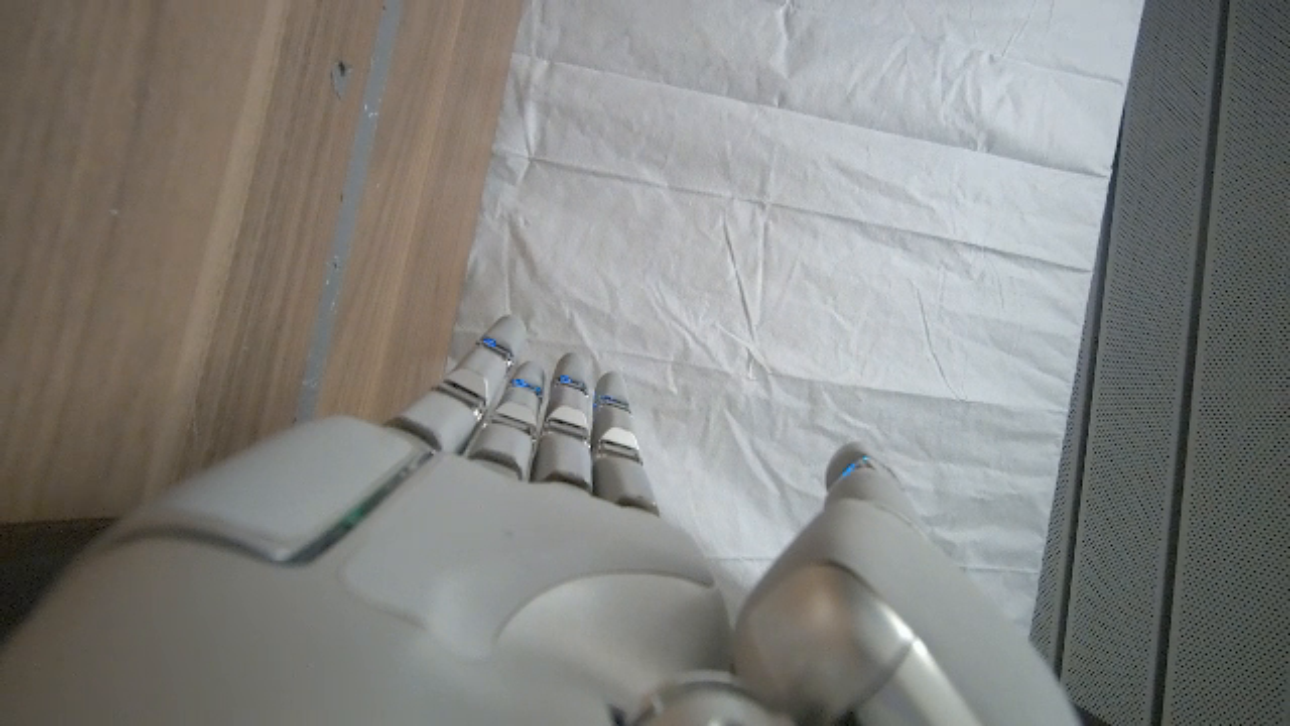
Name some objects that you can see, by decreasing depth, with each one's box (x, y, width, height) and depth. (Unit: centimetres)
- gray perforated panel: [1062, 2, 159, 724], 111.4 cm
- white cloth: [454, 0, 687, 627], 56.3 cm

